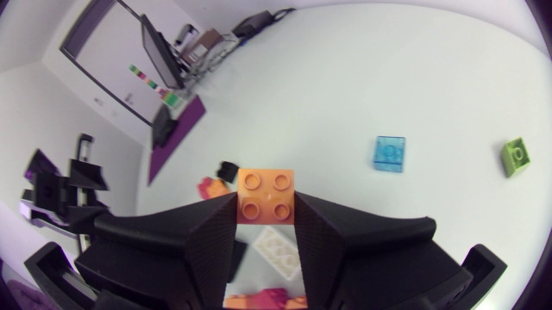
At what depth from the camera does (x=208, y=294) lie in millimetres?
51

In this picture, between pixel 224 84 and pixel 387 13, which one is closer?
pixel 387 13

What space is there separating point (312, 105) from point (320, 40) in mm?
217

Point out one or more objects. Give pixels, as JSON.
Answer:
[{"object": "clear blue brick", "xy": [391, 154]}]

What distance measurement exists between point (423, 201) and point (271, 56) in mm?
506

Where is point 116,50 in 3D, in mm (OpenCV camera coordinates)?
(-1868, -1170, 1663)

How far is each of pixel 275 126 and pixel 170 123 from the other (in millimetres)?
542

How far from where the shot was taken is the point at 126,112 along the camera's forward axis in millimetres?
2067

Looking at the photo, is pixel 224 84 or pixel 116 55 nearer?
pixel 224 84

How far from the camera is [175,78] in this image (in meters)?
0.704

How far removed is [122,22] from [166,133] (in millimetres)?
2192

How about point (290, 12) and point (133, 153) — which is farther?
point (133, 153)

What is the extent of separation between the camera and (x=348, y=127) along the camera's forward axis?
0.240 metres

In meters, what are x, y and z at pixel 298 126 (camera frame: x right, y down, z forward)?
(0.046, -0.029, 0.298)

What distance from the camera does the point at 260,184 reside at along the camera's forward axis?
10.7 centimetres

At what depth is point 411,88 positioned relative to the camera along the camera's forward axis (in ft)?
0.667

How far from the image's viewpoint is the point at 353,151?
0.218 metres

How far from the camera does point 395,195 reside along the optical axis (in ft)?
0.526
